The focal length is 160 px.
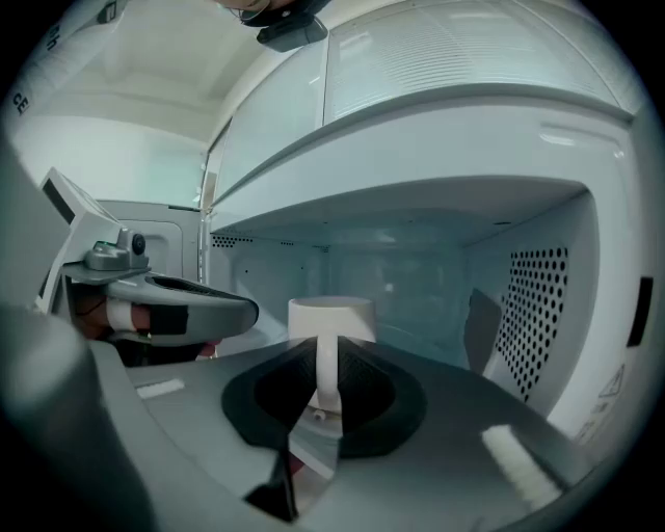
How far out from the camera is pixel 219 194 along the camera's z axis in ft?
3.573

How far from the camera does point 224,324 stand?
8.5cm

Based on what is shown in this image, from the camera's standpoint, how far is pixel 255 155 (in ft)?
2.423

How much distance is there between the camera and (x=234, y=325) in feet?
0.299

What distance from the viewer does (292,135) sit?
0.547 m

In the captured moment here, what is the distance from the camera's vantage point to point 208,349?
103 millimetres

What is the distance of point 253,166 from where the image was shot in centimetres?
74.5

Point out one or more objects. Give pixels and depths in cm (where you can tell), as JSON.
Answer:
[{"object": "open white microwave", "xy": [469, 136]}, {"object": "white cup", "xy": [330, 316], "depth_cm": 10.8}]

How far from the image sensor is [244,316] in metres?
0.100

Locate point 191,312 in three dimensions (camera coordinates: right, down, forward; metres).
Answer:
(-0.078, 0.027, 0.067)
